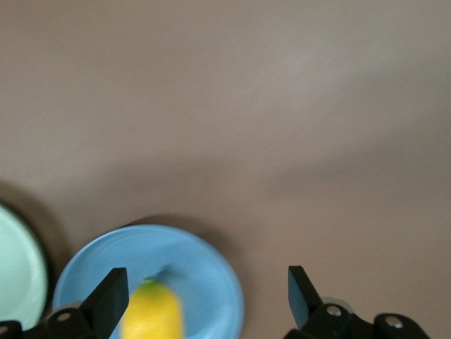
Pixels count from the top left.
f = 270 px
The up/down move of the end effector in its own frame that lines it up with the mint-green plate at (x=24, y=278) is 8 cm down.
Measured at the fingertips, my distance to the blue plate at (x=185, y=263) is 16 cm.
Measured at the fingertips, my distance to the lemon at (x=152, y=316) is 15 cm.
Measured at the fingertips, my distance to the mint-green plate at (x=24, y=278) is 27 cm.
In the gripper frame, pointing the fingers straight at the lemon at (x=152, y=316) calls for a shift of 6 cm left and 10 cm down.
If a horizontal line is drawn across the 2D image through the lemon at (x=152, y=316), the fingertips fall above it.
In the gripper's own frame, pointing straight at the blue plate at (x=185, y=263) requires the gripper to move down.
